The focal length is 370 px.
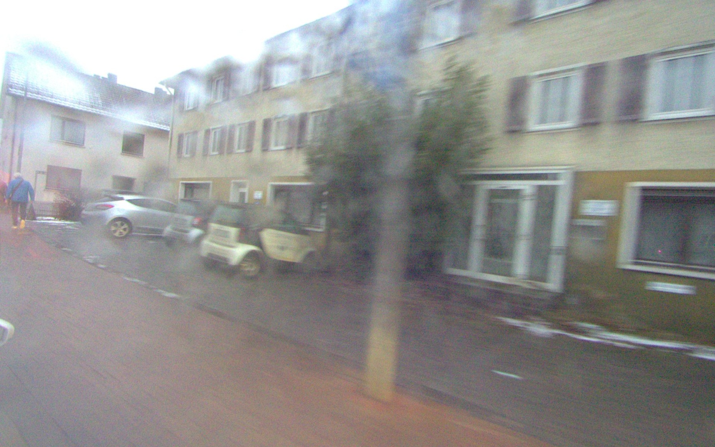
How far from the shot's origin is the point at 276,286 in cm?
767

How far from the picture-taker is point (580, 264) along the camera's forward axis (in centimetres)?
757

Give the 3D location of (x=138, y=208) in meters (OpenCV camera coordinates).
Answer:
(-7.29, -0.80, 12.16)

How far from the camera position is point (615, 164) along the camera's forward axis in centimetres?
730

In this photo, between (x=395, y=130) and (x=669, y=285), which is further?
(x=669, y=285)

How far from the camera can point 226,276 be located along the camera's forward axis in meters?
7.82

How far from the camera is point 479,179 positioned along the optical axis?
869 centimetres

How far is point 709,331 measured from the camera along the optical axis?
6.28 m

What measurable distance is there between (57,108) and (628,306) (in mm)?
27430

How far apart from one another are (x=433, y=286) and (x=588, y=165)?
3997mm

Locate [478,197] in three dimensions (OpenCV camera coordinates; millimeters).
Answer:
(3443, -991, 10572)

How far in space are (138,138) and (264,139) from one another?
14.1 m

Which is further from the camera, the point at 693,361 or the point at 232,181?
the point at 232,181

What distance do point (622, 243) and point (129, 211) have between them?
1351 centimetres

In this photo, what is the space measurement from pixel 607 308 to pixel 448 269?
10.6 ft

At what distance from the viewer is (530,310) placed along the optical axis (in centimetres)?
641

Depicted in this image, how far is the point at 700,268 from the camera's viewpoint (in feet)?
21.6

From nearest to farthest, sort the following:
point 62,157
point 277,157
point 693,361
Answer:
1. point 693,361
2. point 277,157
3. point 62,157

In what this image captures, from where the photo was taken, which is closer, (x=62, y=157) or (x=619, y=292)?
(x=619, y=292)

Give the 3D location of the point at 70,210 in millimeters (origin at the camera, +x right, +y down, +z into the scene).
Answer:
(-13087, -1013, 16655)

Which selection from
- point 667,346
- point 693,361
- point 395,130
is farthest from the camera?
point 667,346

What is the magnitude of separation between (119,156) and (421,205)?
22915 millimetres

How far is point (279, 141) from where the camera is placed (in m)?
14.3
